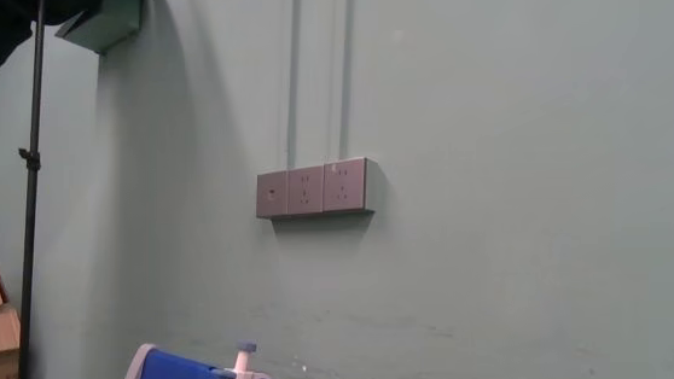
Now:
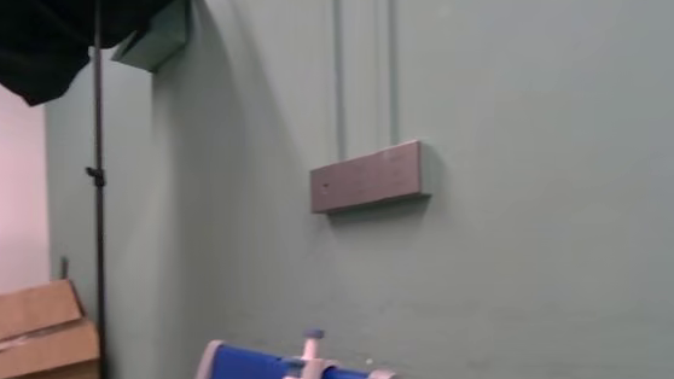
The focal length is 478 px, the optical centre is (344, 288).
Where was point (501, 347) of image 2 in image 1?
[430, 362]
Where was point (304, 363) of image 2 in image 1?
[235, 376]
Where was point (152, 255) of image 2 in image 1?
[87, 244]
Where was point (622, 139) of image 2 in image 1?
[550, 178]
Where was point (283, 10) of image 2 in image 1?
[242, 11]
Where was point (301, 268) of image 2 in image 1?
[242, 271]
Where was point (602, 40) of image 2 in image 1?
[538, 84]
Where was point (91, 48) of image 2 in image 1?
[33, 24]
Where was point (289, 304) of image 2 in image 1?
[228, 307]
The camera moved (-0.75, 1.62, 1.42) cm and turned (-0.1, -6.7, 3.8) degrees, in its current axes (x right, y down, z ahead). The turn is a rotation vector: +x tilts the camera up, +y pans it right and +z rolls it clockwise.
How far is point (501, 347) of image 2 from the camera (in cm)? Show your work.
Same point in image 1: (430, 362)
Lens distortion: small
Without the rotation = (430, 362) rotated by (0.1, 6.7, -3.8) degrees = (494, 355)
Shift in y = 355 - 347 = 8 px, too small to triangulate
Depth by eye ~ 70.8 cm
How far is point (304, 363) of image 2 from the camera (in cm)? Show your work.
Same point in image 1: (235, 376)
Lens distortion: small
Without the rotation = (235, 376) rotated by (0.1, 6.7, -3.8) degrees = (298, 379)
Shift in y = 379 - 363 = 16 px
Pixels from centre = 379 - 288 = 91 px
Depth = (focal length * move down - pixels from centre * move ahead) / shift = (478 * 1.62 - 91 * 1.42) / 16 = (774.36 - 129.22) / 16 = 645.14 / 16 = 40.3 cm
